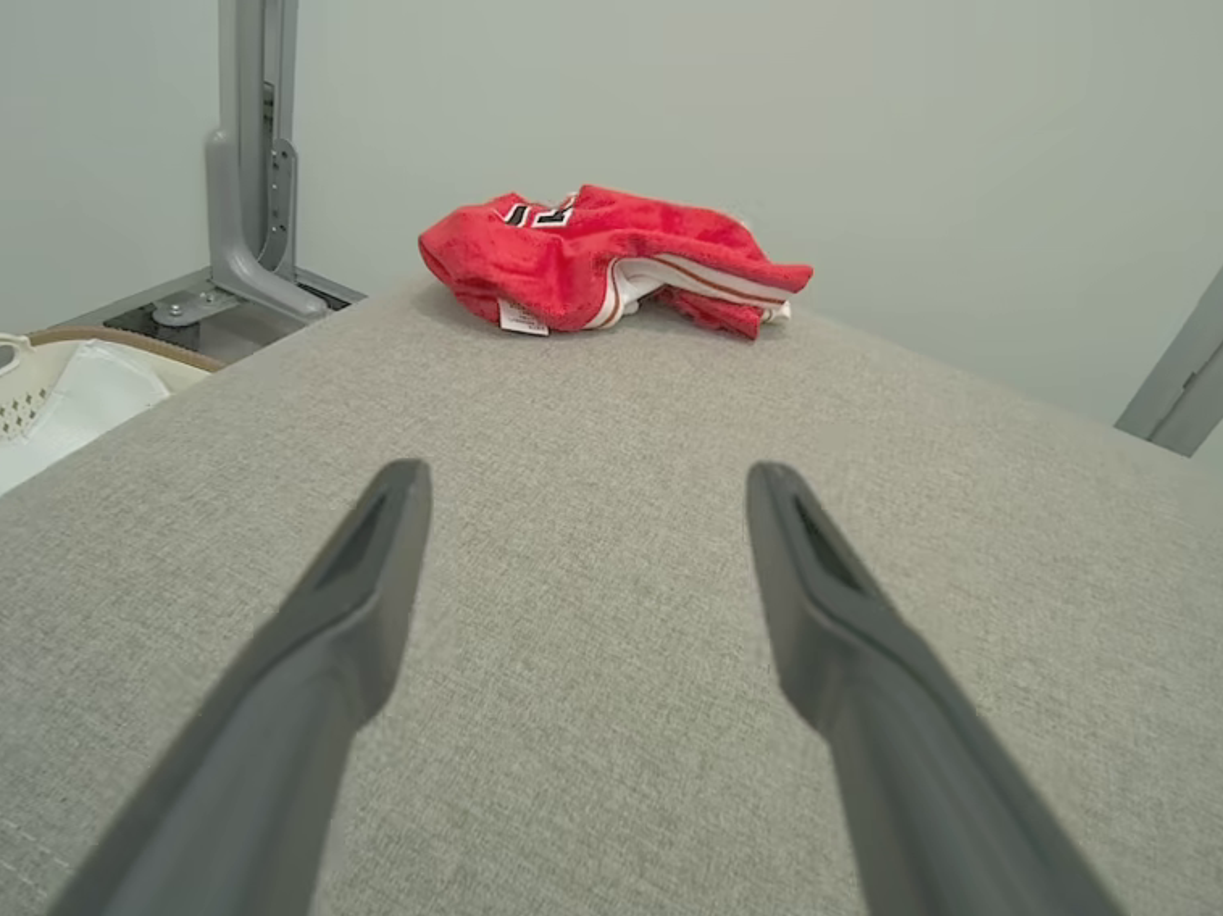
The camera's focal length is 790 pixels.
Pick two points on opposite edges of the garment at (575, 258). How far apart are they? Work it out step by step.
Physical size ≈ 21.9 cm
Endpoints: (421, 254), (808, 266)
Size in the image = sqrt((808 - 421)^2 + (266 - 254)^2) = 387 px
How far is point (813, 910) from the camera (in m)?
0.201
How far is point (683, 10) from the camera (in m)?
0.741
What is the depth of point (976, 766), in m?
0.065
